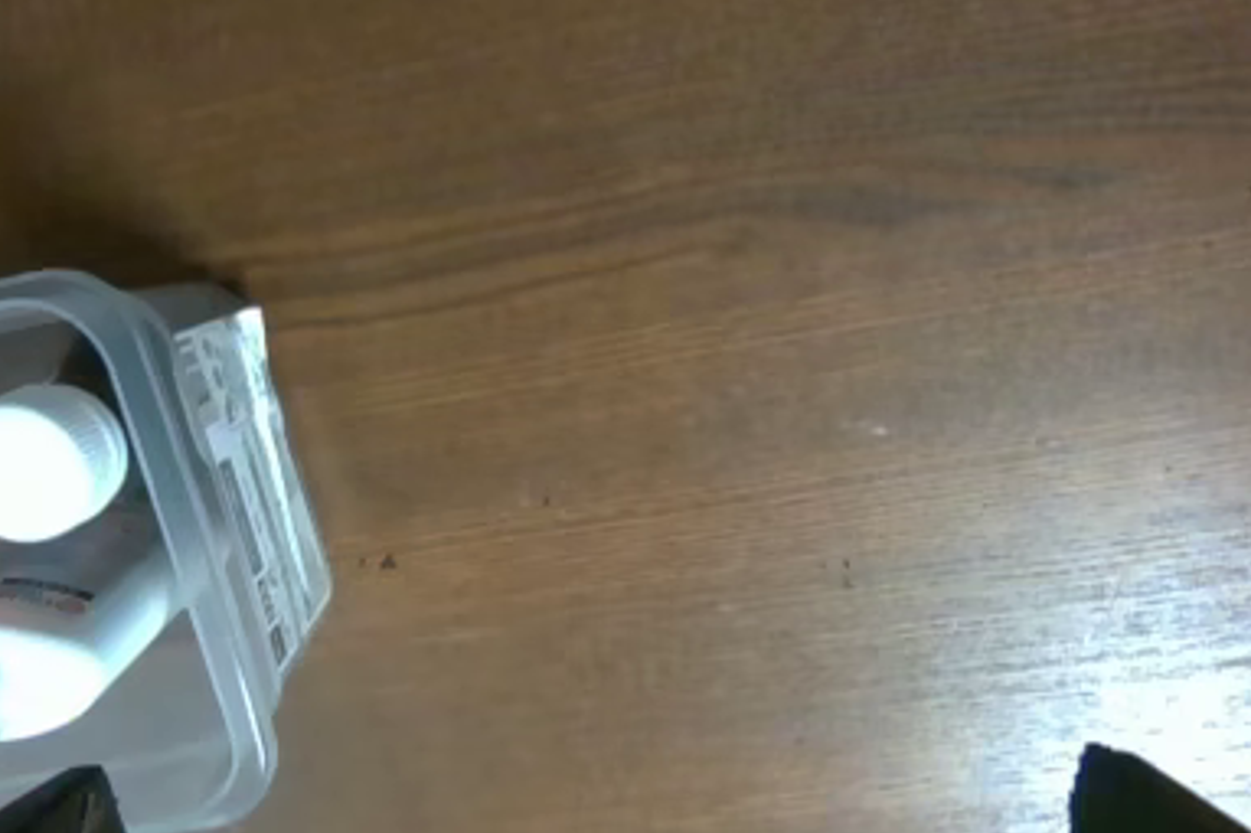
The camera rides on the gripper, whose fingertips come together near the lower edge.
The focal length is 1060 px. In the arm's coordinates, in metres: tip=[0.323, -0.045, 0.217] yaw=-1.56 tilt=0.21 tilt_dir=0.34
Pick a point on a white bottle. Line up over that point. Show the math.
White bottle: at (1, 654)
Where the gripper would land: (612, 384)
Error right in the image: about -0.136 m
Error up in the image: about -0.048 m
Image right, in the arm's axes = (cos(yaw), sin(yaw)) = (cos(-1.56), sin(-1.56)) = (0.011, -1.000)
Image up, in the arm's axes = (-sin(yaw), cos(yaw)) = (1.000, 0.011)
Move = error right * image right + error up * image up = -0.136 * (0.011, -1.000) + (-0.048) * (1.000, 0.011) = (-0.049, 0.135) m
Goal = tip + move = (0.323, -0.045) + (-0.049, 0.135) = (0.274, 0.090) m
Length of the move = sqrt((-0.049)^2 + 0.135^2) = 0.144 m
Lined up already (within 0.02 m)? 0.144 >= 0.02, so no
